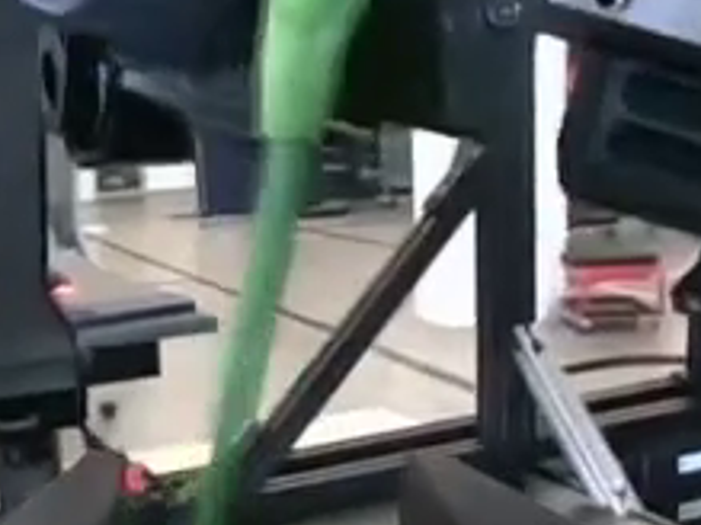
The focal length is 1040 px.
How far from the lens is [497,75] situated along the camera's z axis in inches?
5.85

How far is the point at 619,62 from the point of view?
180mm

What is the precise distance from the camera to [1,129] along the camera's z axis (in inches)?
21.08

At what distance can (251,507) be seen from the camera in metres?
0.686

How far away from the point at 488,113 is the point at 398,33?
0.019 m

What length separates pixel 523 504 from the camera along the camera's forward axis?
0.093 meters

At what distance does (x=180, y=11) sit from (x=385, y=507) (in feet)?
2.021

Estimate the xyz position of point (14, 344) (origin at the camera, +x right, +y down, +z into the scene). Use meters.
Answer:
(-0.197, 0.048, 0.583)

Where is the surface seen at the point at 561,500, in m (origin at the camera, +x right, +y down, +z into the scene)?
(0.140, 0.163, 0.732)

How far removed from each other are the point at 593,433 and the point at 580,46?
61.1 cm

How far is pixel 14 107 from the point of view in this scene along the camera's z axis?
533mm

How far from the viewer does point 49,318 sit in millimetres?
588

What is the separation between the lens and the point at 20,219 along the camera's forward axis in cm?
56.0

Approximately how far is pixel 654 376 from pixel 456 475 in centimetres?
88.1

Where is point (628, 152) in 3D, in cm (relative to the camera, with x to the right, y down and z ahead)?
(4.5, -1.8, 18.2)

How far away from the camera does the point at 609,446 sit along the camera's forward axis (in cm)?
82.8
